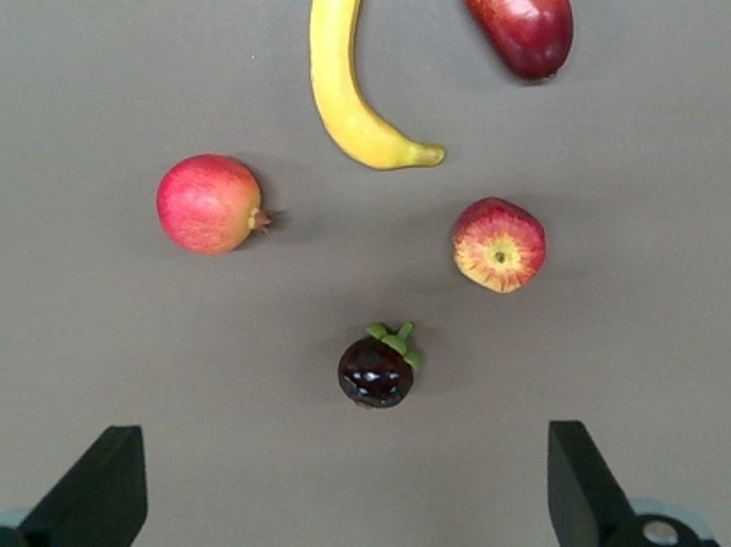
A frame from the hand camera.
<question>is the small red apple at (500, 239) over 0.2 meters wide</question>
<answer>No</answer>
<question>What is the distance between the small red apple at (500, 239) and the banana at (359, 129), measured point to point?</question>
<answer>0.135 meters</answer>
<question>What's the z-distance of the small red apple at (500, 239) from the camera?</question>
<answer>0.504 meters</answer>
